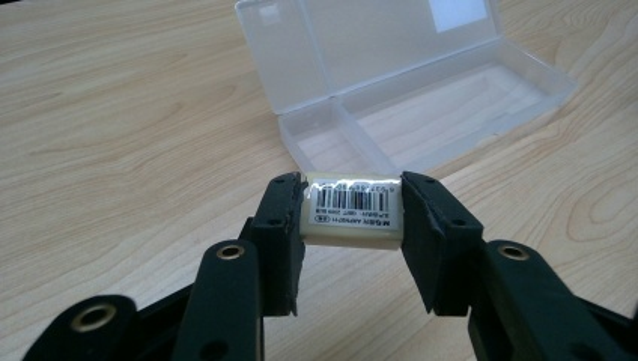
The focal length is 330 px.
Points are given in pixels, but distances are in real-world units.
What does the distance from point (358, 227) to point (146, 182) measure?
161 millimetres

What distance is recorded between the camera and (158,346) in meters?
0.06

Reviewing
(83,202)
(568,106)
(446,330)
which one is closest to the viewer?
(446,330)

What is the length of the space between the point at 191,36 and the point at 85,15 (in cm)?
11.9

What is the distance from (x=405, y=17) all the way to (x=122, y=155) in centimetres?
22.3

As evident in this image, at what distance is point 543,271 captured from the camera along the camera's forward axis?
6.4cm

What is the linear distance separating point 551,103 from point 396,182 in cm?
21.5

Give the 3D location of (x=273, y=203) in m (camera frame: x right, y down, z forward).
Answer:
(-0.012, 0.006, 0.084)

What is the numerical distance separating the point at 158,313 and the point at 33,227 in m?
0.17

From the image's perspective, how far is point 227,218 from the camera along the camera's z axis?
7.34 inches

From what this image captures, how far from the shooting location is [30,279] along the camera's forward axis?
0.16 m

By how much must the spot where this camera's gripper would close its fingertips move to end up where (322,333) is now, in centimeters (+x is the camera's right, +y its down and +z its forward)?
(-0.8, 6.3, 3.8)

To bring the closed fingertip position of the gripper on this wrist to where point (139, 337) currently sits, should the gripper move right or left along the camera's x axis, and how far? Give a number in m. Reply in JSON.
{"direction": "left", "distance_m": 0.043}

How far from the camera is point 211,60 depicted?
279 millimetres

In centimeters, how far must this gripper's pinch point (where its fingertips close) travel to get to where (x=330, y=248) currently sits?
7.0

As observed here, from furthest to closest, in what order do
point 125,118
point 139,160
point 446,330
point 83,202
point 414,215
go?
point 125,118 > point 139,160 > point 83,202 > point 446,330 > point 414,215

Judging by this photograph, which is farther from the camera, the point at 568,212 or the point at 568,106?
the point at 568,106

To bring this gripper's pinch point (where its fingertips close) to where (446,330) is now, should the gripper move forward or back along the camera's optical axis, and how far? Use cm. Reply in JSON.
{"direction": "forward", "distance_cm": 4.0}

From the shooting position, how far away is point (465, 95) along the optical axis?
0.26m

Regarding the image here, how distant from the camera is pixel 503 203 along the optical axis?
0.648 ft

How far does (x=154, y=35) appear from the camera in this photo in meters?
0.30

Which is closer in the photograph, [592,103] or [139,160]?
[139,160]

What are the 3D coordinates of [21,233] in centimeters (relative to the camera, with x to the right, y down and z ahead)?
(-16.3, 2.9, 17.8)

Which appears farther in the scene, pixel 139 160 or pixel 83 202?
pixel 139 160

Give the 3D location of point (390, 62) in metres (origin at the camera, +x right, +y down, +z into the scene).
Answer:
(0.053, -0.088, 0.242)

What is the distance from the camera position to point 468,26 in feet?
0.88

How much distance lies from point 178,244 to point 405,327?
0.407ft
